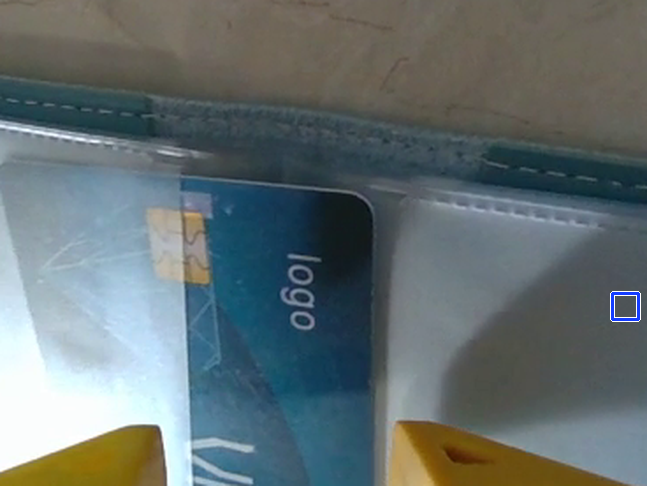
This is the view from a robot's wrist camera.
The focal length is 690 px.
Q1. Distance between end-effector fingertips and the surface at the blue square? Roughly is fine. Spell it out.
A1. five centimetres

